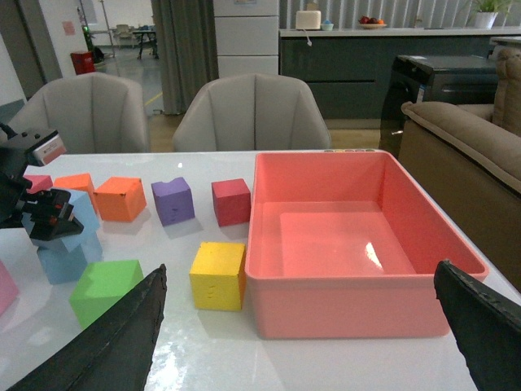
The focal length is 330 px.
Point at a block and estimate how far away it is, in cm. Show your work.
Location: (217, 277)
Opposite edges: (216, 309), (218, 243)
Span in the image = √((218 − 216)² + (309 − 243)²) = 66 px
True span ≈ 8.3 cm
Depth = focal length × true span / span in the image = 330 × 8.3 / 66 = 41.5 cm
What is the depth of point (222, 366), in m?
0.349
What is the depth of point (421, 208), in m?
0.456
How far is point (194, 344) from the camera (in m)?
0.374
